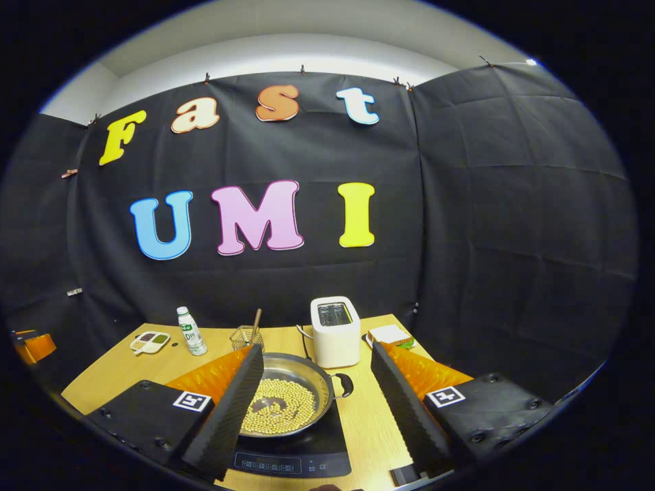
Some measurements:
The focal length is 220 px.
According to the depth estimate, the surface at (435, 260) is 37.4 inches from the camera.
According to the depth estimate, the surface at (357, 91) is 35.7 inches from the camera.
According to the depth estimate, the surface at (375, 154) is 36.4 inches from the camera.
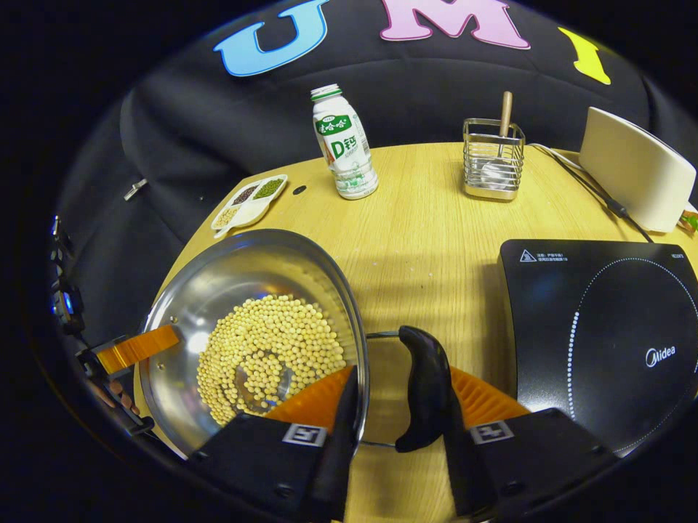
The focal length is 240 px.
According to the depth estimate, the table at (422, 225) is 10.5 inches from the camera.
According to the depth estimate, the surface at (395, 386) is 6.3 inches from the camera.
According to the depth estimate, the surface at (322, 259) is 6.8 inches from the camera.
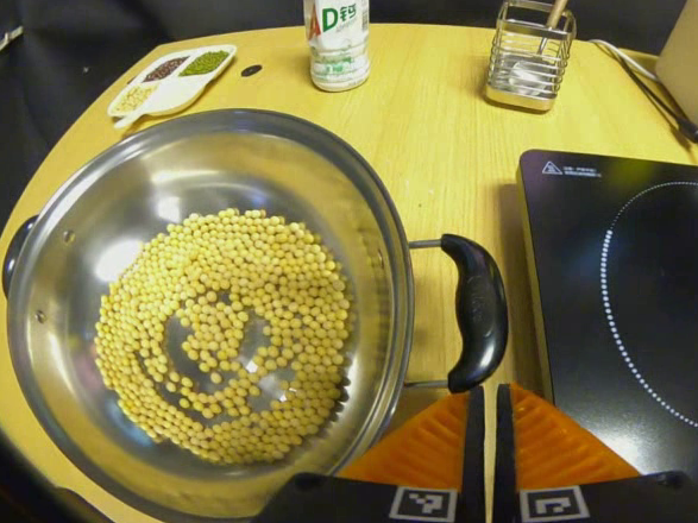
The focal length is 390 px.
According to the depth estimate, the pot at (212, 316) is 9.3 inches from the camera.
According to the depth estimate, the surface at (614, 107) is 12.1 inches from the camera.
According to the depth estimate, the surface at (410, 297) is 6.2 inches from the camera.
